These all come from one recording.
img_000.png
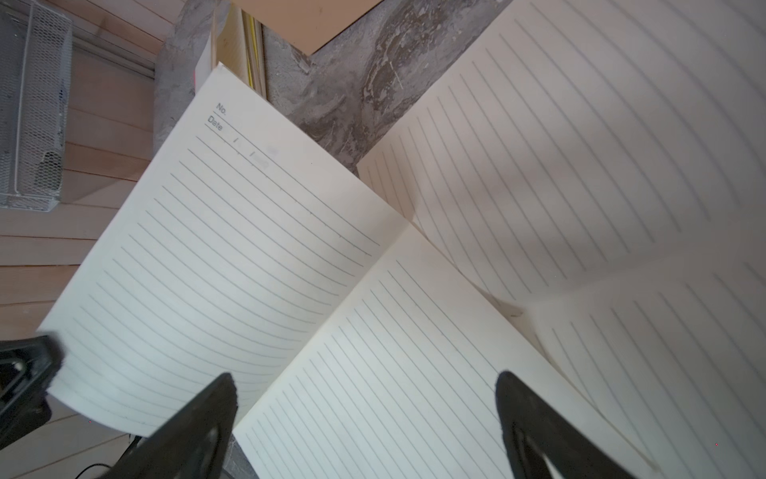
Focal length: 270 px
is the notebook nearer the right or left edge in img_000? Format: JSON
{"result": "right"}
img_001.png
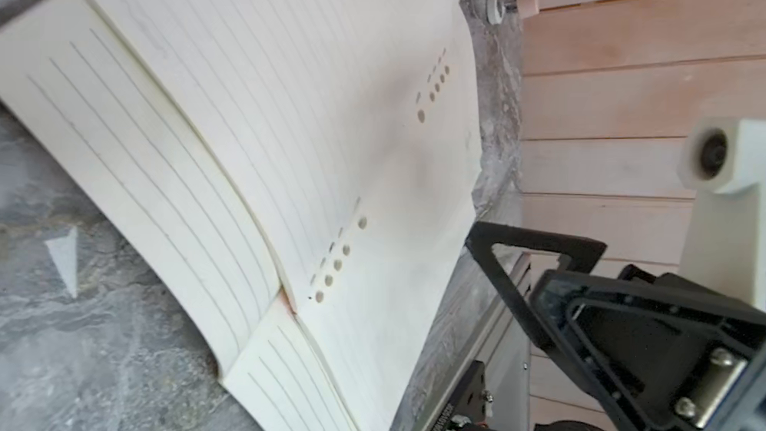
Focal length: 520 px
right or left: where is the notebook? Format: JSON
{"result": "left"}
